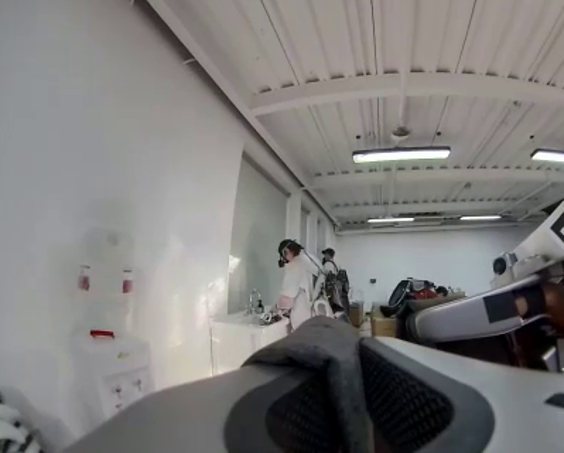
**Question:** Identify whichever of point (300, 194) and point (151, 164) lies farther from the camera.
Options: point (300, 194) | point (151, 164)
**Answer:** point (300, 194)

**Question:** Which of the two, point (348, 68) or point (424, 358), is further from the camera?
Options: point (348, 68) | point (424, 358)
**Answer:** point (348, 68)

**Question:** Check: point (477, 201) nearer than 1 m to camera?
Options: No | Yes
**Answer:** No

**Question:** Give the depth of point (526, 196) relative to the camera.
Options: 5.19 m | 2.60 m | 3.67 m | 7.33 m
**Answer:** 2.60 m

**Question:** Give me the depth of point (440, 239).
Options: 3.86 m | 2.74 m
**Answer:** 3.86 m

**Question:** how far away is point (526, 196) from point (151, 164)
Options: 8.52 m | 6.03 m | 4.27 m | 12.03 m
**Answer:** 6.03 m

